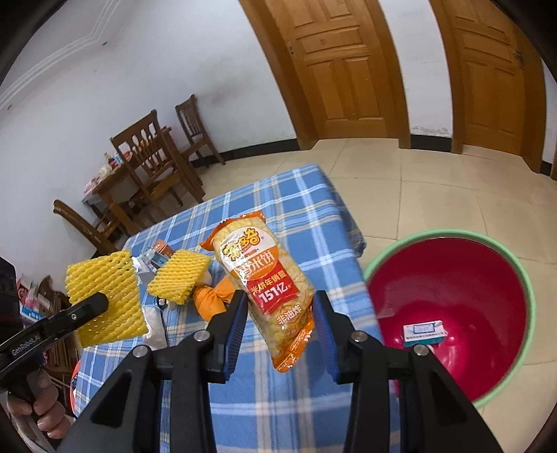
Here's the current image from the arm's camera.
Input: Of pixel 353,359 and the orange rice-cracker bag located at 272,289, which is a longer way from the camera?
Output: The orange rice-cracker bag located at 272,289
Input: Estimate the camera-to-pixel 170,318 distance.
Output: Around 0.263 metres
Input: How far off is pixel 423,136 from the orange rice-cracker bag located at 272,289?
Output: Around 1.723 metres
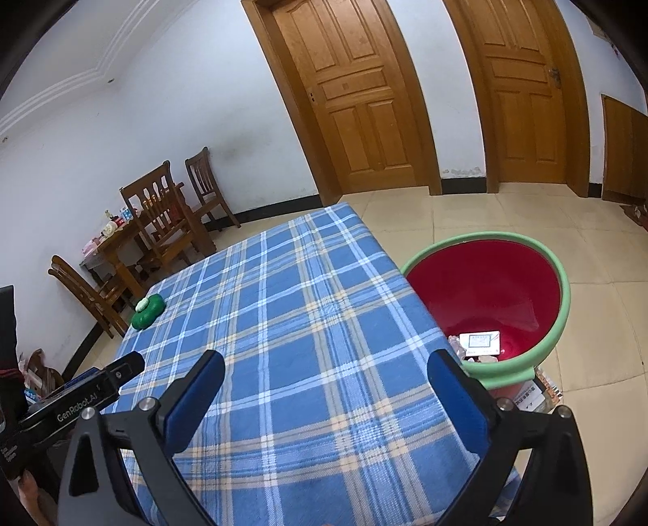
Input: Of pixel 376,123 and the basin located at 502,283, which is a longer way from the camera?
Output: Pixel 376,123
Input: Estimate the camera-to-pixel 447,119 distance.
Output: Around 1.230 metres
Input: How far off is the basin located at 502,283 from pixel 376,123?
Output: Around 1.756 metres
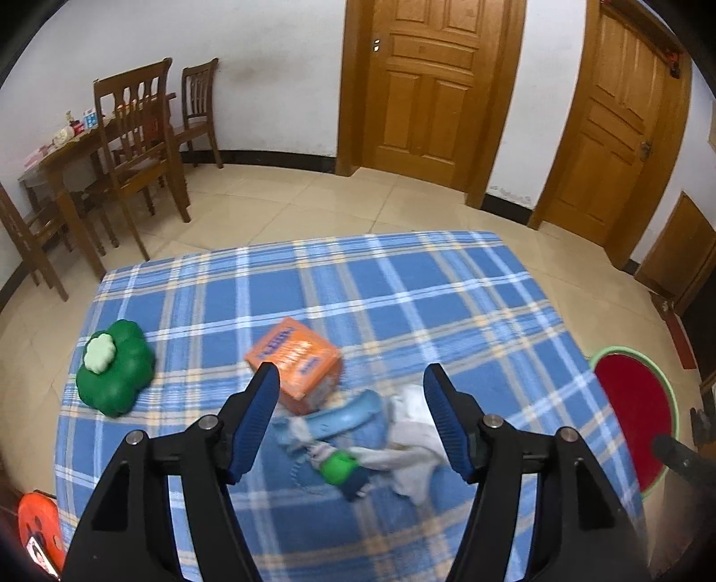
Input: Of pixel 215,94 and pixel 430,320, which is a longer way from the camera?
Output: Pixel 215,94
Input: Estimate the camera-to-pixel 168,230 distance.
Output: Around 1.270 metres
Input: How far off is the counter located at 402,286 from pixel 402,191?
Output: Around 1.526 metres
